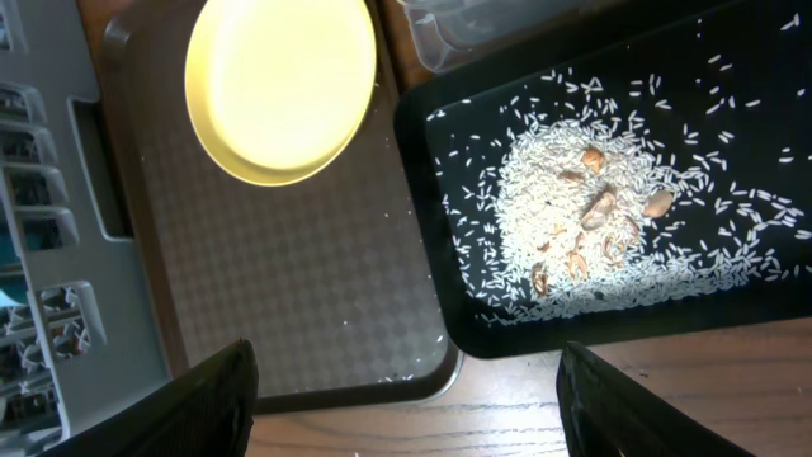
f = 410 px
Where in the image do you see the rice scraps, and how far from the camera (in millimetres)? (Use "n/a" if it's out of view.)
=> (x=557, y=202), 277 mm
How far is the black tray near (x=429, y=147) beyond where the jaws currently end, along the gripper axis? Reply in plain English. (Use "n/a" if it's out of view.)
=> 235 mm forward.
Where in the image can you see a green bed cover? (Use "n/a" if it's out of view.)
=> n/a
